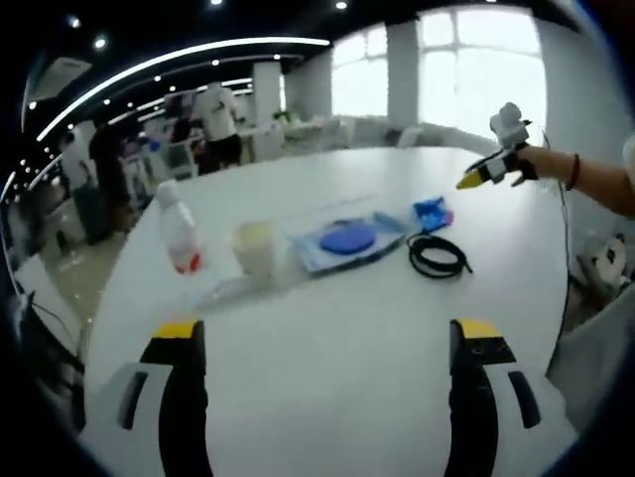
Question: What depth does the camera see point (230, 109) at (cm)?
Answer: 200.5

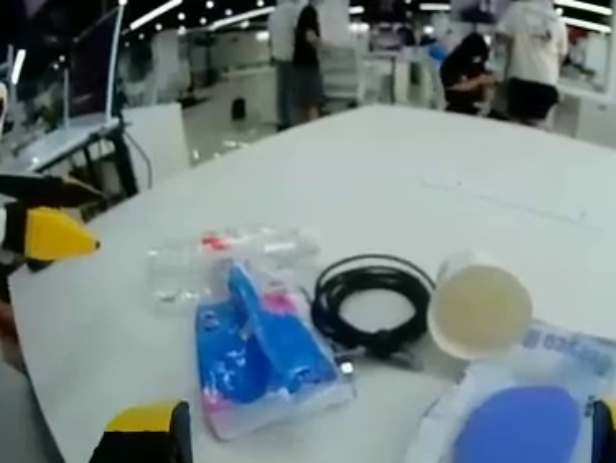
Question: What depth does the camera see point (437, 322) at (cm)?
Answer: 21.1

